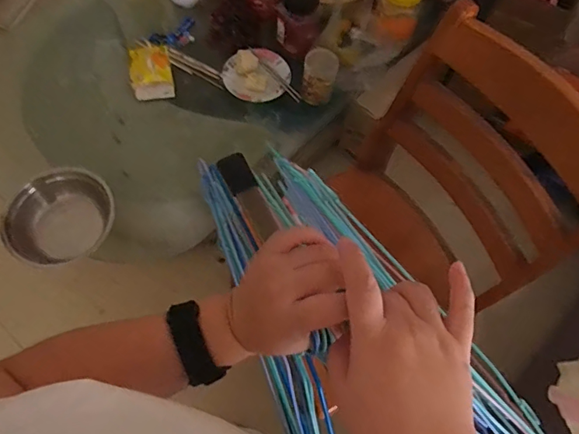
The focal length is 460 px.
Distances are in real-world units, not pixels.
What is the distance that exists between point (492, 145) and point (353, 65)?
49.8 centimetres

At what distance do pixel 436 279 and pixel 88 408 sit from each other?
91.1 cm

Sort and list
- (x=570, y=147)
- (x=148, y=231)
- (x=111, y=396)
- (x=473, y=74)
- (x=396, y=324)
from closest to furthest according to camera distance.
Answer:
(x=111, y=396) → (x=396, y=324) → (x=570, y=147) → (x=473, y=74) → (x=148, y=231)

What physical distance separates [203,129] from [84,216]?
13.05 inches

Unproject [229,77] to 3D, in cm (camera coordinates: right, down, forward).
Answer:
(-16.0, -36.8, 120.2)

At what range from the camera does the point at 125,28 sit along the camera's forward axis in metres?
1.276

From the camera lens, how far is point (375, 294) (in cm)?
29.4

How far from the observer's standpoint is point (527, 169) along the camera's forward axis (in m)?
0.737

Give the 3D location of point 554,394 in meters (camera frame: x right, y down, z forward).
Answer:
(0.376, 0.252, 0.655)

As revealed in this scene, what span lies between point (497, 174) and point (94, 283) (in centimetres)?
84.3

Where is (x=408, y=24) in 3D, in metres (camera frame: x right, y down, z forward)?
(0.309, -0.503, 1.191)

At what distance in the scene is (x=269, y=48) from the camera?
1.258 m

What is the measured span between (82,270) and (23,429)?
830mm

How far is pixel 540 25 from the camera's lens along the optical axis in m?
1.381

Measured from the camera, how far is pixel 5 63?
1.239 metres

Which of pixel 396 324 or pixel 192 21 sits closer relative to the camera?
pixel 396 324

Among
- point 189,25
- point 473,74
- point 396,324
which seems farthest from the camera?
point 189,25

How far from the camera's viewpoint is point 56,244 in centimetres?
98.2

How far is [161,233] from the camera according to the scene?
3.490 feet

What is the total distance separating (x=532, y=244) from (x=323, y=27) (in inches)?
29.39

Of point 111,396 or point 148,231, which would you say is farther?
point 148,231

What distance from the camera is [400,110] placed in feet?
2.877

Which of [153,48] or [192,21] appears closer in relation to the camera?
[153,48]
